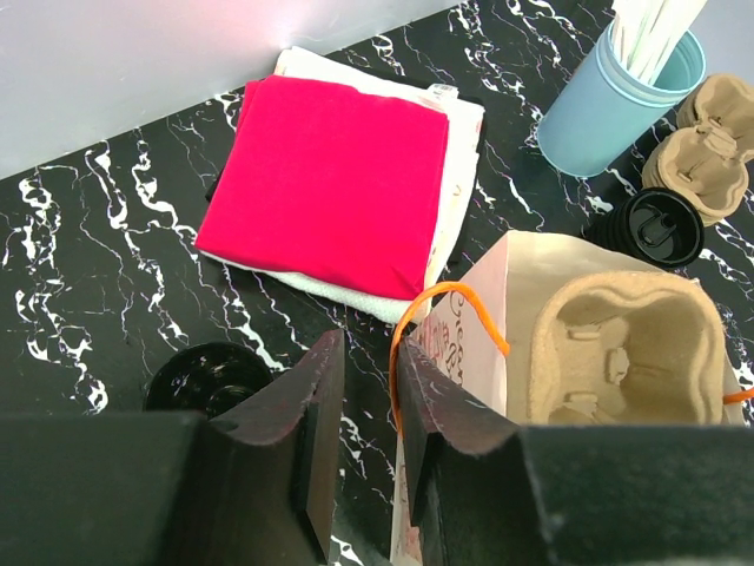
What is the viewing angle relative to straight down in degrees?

About 20 deg.

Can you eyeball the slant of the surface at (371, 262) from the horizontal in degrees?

About 13 deg.

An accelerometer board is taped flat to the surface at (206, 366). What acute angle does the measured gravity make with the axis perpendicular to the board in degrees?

About 80 deg.

